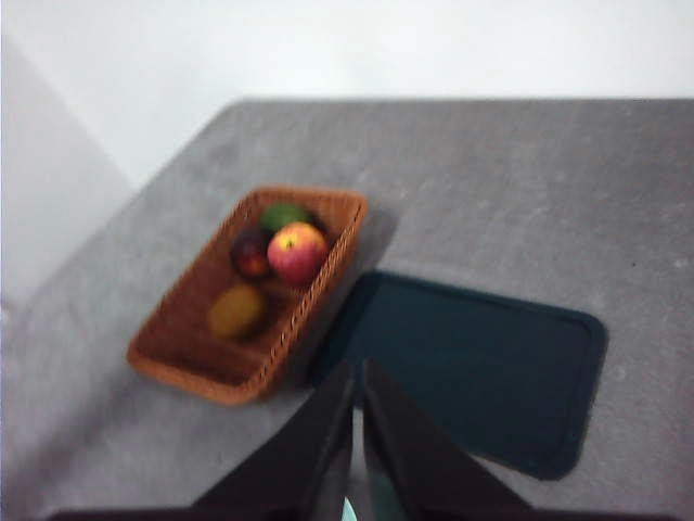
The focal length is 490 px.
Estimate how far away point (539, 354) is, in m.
0.459
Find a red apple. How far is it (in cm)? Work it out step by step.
Pixel: (295, 250)
Edge pixels: (278, 276), (318, 228)
Size in the image = sqrt((318 - 278)^2 + (276 - 228)^2) = 62 px
Physical size ≈ 7.2 cm
Depth = focal length * physical size / size in the image = 490 * 7.2 / 62 = 56.9 cm
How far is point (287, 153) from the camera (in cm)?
82.6
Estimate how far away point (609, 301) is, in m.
0.477
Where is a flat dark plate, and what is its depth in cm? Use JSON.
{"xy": [466, 368], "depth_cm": 47.2}
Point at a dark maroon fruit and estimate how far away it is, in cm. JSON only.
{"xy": [249, 254], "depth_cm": 59.0}
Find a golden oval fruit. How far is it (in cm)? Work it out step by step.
Pixel: (235, 312)
Edge pixels: (214, 336), (259, 290)
Size in the image = sqrt((259 - 214)^2 + (336 - 290)^2) = 64 px
Physical size ≈ 7.2 cm
Depth = focal length * physical size / size in the image = 490 * 7.2 / 64 = 55.1 cm
